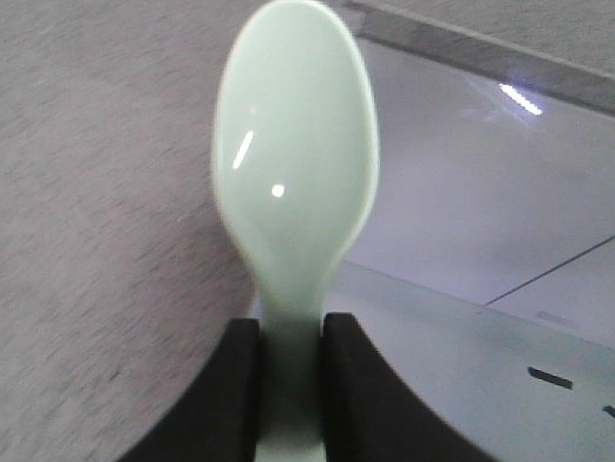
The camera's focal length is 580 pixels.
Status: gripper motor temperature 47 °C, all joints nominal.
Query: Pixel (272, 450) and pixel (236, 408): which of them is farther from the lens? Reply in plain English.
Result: Pixel (272, 450) lies farther out.
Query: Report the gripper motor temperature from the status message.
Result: The gripper motor temperature is 47 °C.
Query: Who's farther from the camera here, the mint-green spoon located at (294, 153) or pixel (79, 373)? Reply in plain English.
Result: Pixel (79, 373) lies farther out.
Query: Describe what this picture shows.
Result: A pale green spoon is held upright by a dark gripper, with a speckled brownish-grey surface and smooth pale lavender and greenish surfaces behind it.
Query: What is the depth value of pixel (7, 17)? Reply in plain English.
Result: I'd estimate 45.3 cm.
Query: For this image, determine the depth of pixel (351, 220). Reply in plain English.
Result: The depth is 12.0 cm.
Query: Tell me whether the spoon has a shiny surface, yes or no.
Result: Yes, bright reflections of light are visible on the spoon.
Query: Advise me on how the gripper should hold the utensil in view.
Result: Grip it firmly by the handle and keep it steady so that it doesn't twist or slip.
